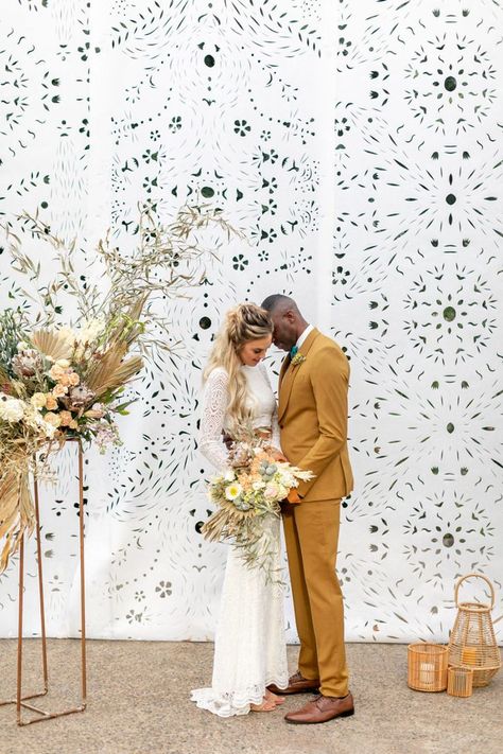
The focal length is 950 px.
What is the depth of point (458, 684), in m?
4.12
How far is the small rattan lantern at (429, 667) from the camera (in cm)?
416.8
